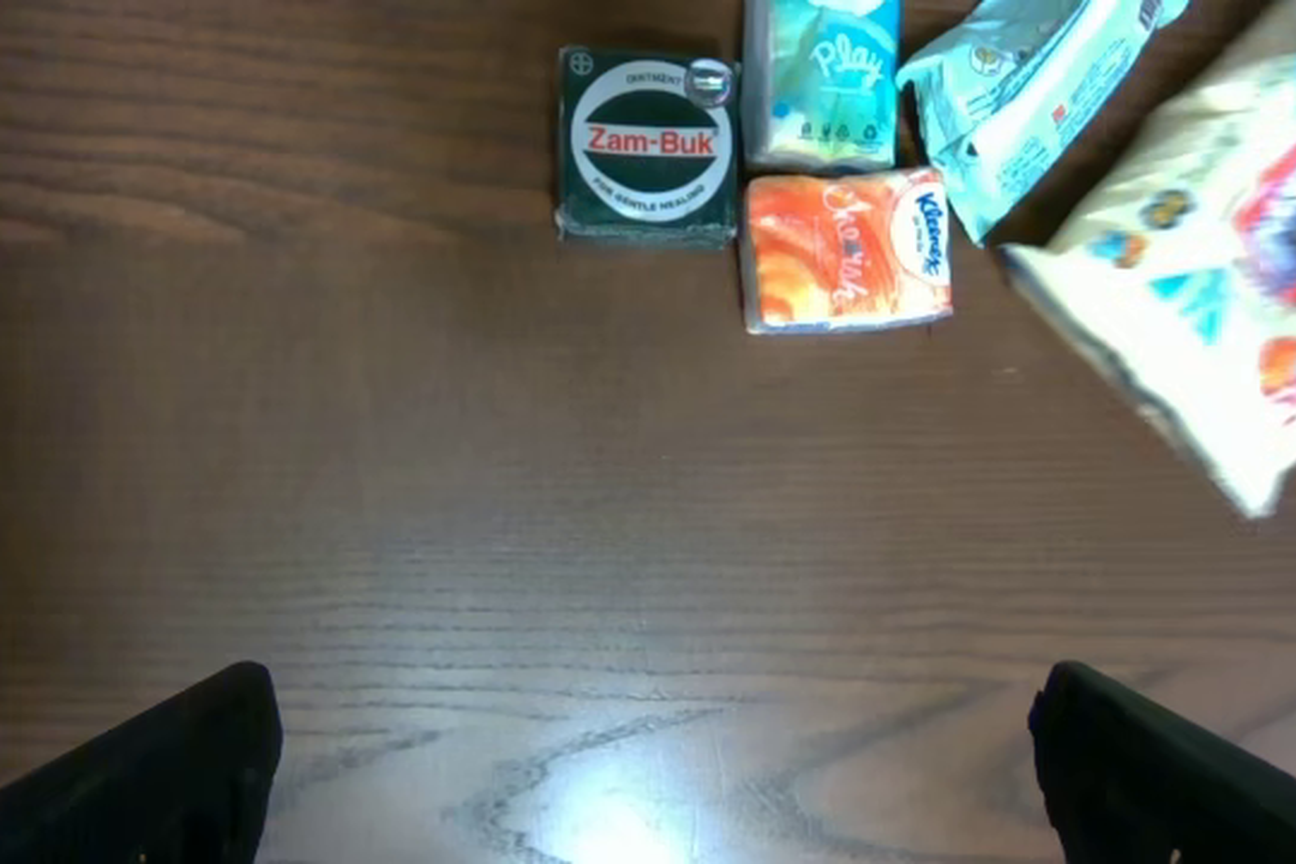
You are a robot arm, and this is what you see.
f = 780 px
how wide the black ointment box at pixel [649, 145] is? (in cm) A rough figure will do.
That'd be about 6 cm.

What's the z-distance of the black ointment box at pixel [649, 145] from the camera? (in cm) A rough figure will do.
Roughly 27 cm from the viewpoint.

